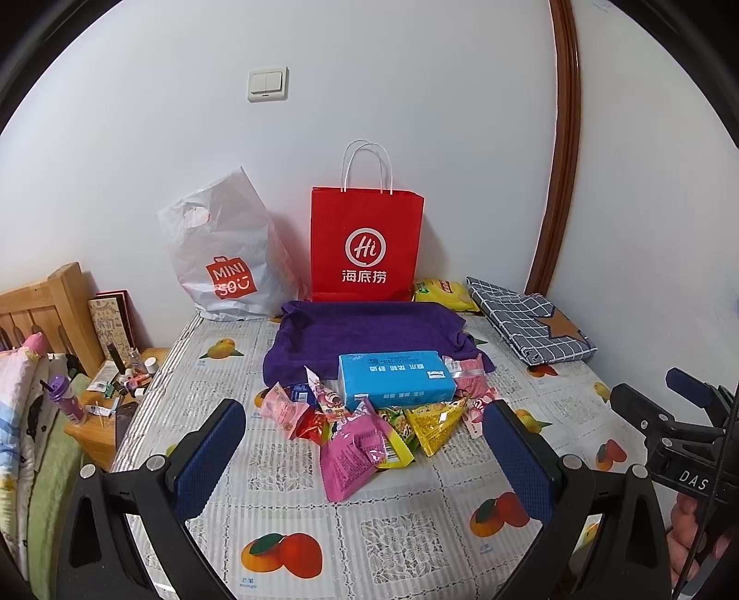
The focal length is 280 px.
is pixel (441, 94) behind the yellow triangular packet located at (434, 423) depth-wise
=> Yes.
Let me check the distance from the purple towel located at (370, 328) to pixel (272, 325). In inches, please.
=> The Euclidean distance from the purple towel located at (370, 328) to pixel (272, 325) measures 8.0 in.
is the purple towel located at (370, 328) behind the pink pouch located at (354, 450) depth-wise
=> Yes.
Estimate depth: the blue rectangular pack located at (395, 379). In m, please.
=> The blue rectangular pack located at (395, 379) appears at a camera distance of 0.375 m.
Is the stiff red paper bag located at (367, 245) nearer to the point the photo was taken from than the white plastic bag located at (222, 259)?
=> No.
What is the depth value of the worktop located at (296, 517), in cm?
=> The distance from the camera to the worktop located at (296, 517) is 24.4 cm.
